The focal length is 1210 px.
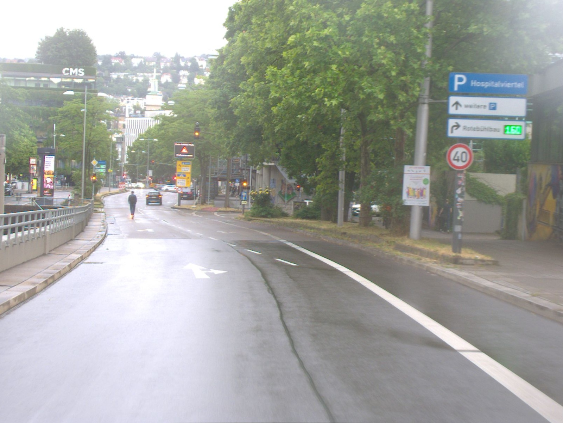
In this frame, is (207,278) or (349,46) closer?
(207,278)

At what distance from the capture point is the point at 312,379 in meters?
9.96

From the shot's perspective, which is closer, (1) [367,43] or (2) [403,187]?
(1) [367,43]

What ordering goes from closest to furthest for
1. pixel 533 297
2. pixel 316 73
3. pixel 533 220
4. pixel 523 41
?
1. pixel 533 297
2. pixel 316 73
3. pixel 523 41
4. pixel 533 220

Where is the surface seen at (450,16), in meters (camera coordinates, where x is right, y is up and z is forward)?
(5.63, 6.45, 40.25)

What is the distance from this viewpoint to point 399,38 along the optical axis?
109 feet

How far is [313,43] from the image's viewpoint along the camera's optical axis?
33388 millimetres

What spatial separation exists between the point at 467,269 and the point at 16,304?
1139cm

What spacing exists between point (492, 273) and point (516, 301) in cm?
477

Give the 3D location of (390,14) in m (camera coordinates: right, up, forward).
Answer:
(2.99, 5.35, 33.07)

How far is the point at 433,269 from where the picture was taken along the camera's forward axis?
26.9m

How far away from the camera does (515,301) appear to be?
18453mm

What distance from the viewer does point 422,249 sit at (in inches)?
1241

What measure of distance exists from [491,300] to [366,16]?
59.5ft

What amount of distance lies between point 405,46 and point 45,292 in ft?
60.3

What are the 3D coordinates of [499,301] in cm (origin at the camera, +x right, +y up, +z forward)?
(339, -138, 1874)

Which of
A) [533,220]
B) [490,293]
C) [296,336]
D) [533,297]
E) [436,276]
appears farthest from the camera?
[533,220]

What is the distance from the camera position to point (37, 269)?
71.2ft

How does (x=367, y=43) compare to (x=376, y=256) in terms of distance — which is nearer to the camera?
(x=376, y=256)

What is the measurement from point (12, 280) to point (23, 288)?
1.70 metres

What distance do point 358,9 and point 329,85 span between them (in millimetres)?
6909

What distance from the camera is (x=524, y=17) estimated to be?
34.3 metres

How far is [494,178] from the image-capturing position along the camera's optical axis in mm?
67398
